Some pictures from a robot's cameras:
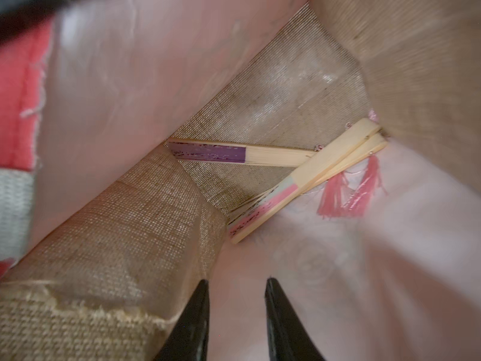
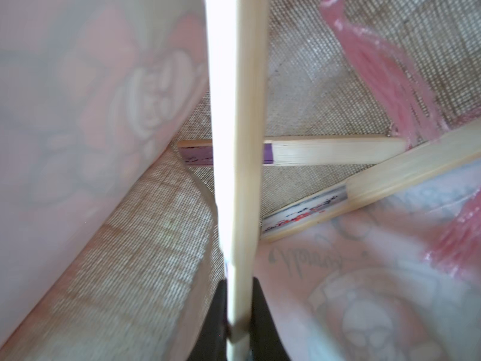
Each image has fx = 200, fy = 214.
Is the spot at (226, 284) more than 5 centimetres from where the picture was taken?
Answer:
yes
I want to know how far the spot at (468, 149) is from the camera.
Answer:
13.9 centimetres
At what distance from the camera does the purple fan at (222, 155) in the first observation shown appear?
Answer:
26.5 centimetres
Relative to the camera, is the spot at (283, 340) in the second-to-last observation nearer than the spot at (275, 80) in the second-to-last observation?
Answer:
yes
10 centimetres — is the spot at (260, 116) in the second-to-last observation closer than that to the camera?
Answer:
no
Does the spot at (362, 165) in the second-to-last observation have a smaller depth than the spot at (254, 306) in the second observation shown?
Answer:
no
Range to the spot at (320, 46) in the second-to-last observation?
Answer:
20.9 centimetres
